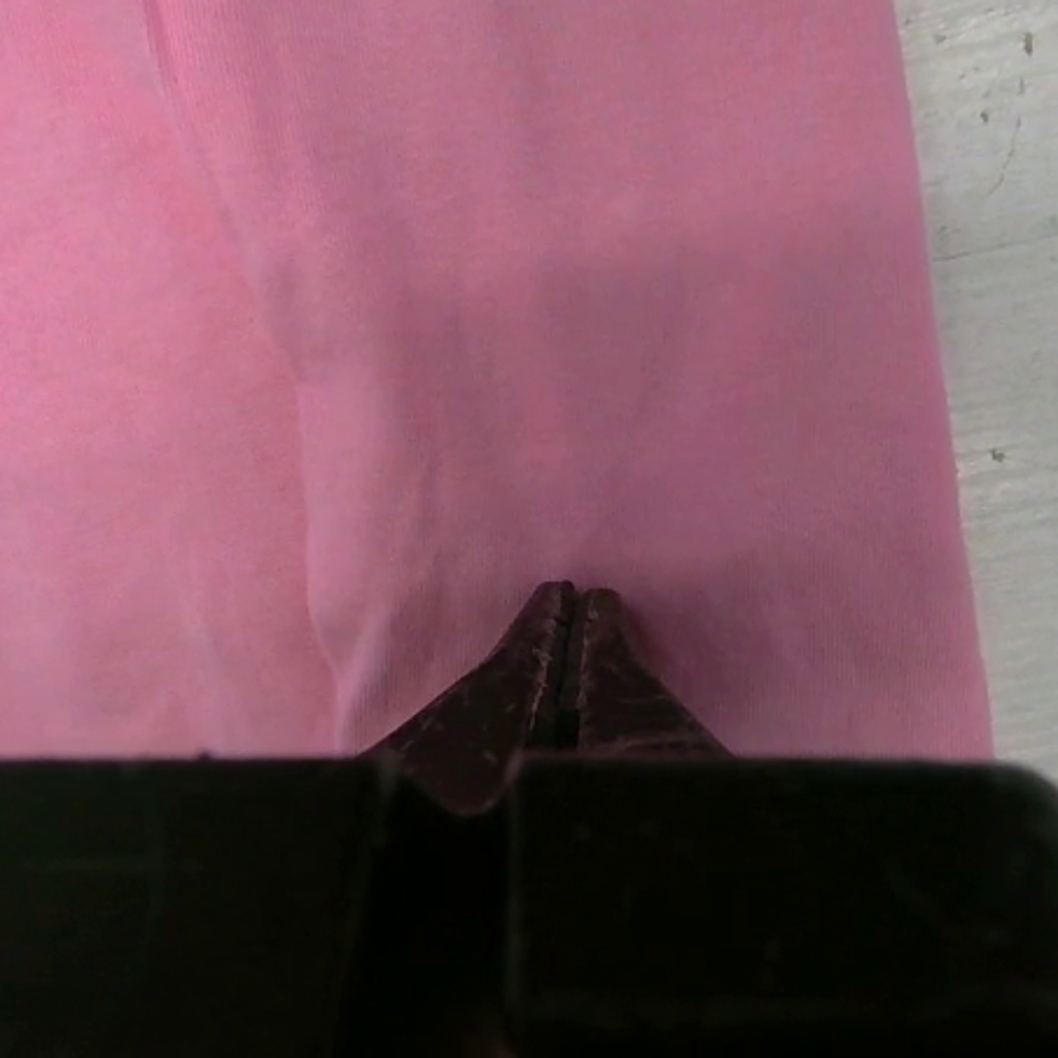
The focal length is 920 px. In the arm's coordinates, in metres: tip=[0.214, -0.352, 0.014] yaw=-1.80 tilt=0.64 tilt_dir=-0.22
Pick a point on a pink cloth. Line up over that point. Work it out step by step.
Pink cloth: at (353, 288)
Spot straight below the gripper: (580, 605)
Error right in the image ≈ -0.033 m
Error up in the image ≈ 0.051 m
Image right, in the arm's axes = (cos(yaw), sin(yaw)) = (cos(-1.80), sin(-1.80)) = (-0.227, -0.974)
Image up, in the arm's axes = (-sin(yaw), cos(yaw)) = (0.974, -0.227)
Move = error right * image right + error up * image up = -0.033 * (-0.227, -0.974) + 0.051 * (0.974, -0.227) = (0.057, 0.021) m
New position = tip + move = (0.214, -0.352) + (0.057, 0.021) = (0.271, -0.331) m
Length of the move = sqrt(0.057^2 + 0.021^2) = 0.061 m
Already lined up (within 0.02 m)? 0.061 >= 0.02, so no
